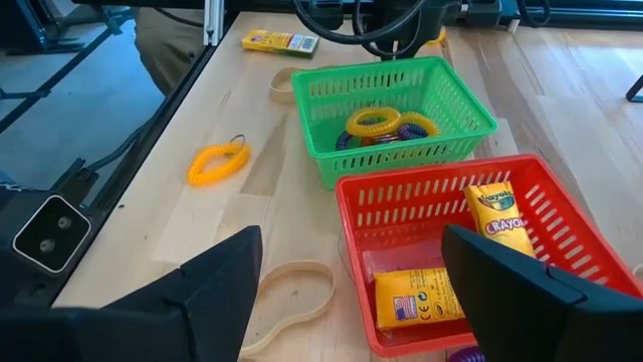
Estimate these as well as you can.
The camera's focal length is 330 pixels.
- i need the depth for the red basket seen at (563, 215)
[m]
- around 0.214 metres
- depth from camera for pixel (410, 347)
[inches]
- around 6.1 inches
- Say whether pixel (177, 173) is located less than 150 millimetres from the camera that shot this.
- no
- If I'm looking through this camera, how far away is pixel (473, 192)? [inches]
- around 9.2 inches
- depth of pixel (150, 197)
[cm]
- around 28.2 centimetres
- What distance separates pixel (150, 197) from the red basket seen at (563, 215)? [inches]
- around 12.5 inches
